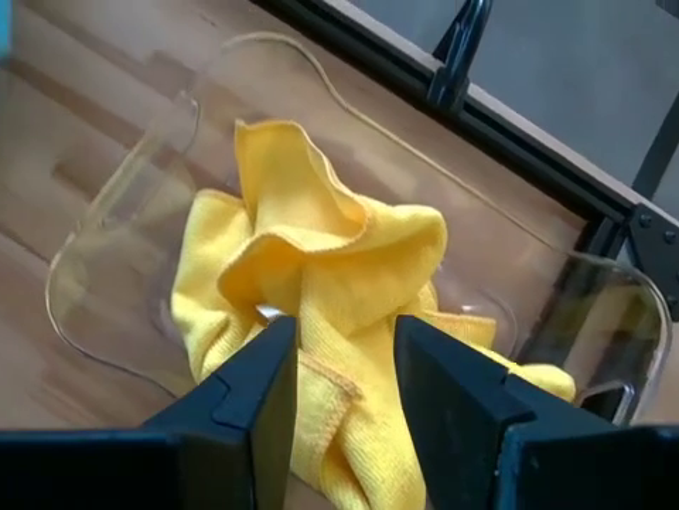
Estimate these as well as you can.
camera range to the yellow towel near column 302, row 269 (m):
0.22
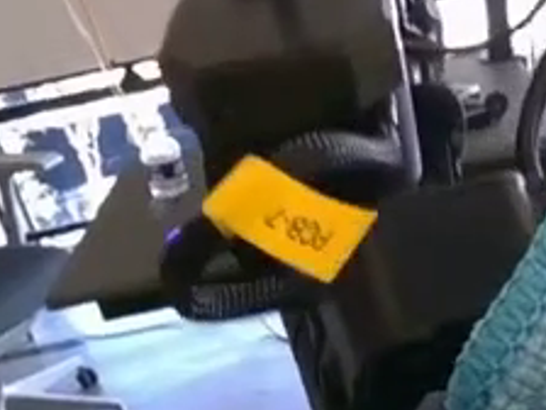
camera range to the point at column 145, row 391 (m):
2.70
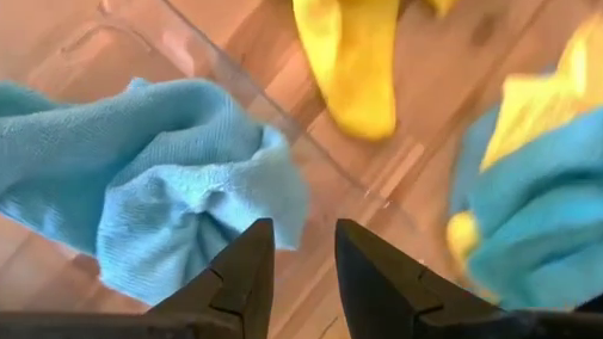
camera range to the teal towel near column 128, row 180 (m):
0.22
